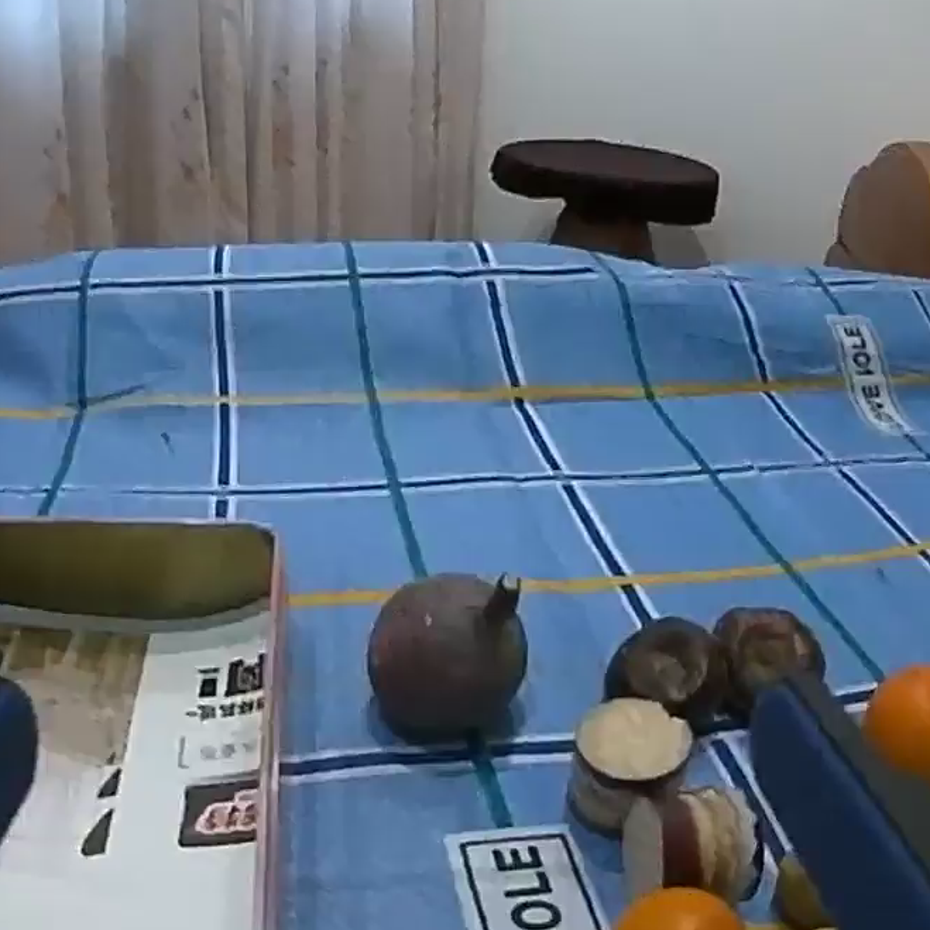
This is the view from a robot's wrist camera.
[INFO] the dark round fruit at (450, 632) width estimate: 4.8 centimeters
[INFO] the dark round fruit at (450, 632) camera range: 24.5 centimeters
